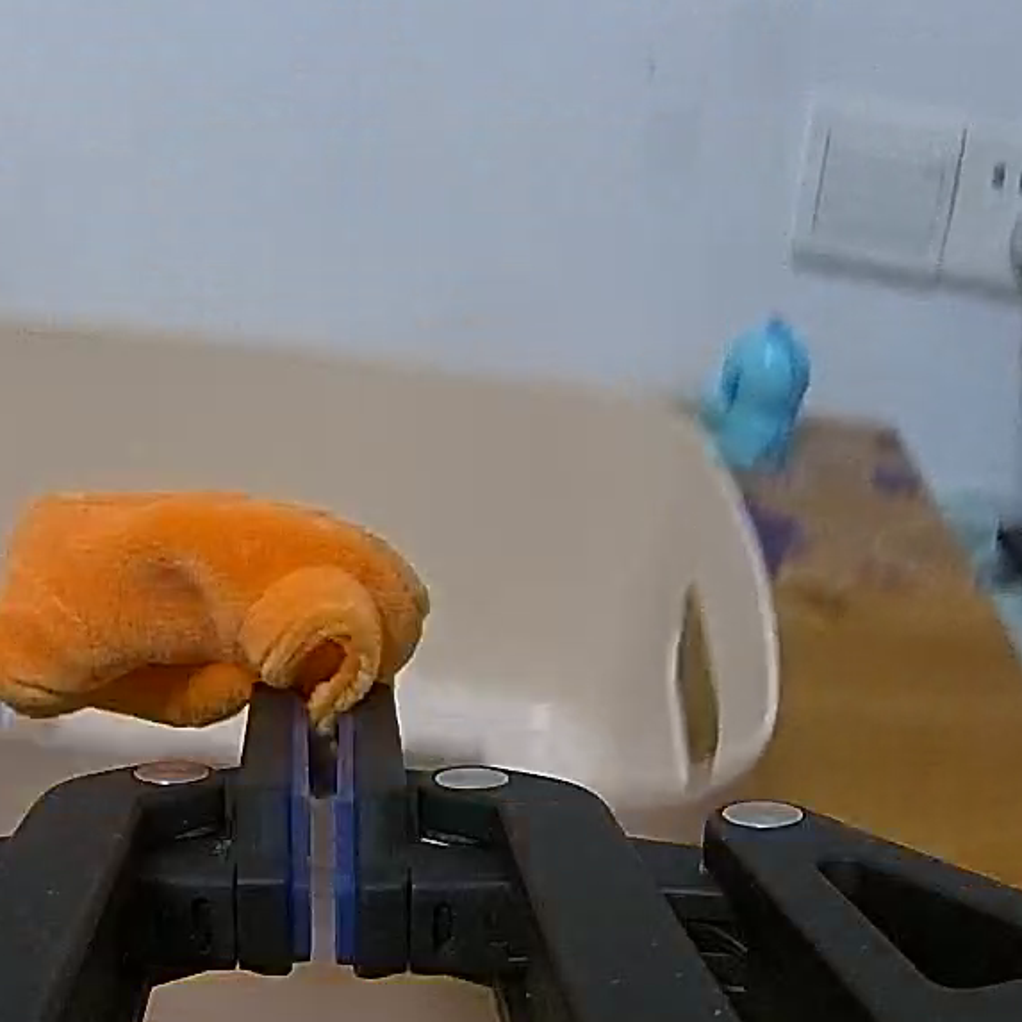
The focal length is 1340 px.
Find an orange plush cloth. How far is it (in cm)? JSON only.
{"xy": [127, 603], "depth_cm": 14.2}
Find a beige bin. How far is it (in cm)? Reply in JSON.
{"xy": [601, 626], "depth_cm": 40.1}
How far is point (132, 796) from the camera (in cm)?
9.6
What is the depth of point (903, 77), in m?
0.637
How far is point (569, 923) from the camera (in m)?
0.076
